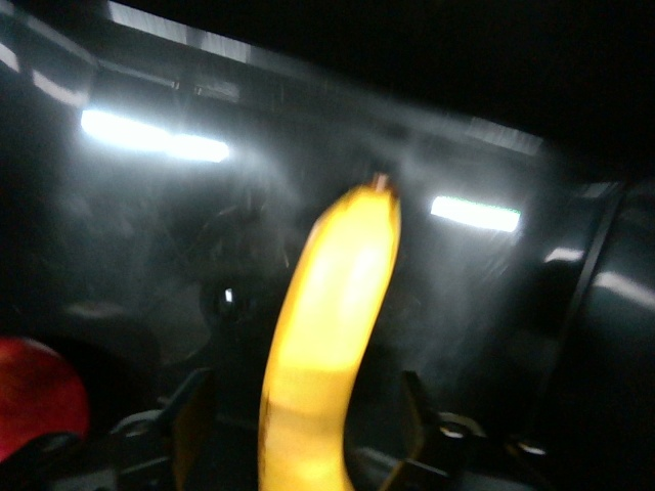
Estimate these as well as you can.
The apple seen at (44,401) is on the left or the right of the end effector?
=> left
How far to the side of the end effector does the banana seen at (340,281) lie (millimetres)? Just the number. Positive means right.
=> +14
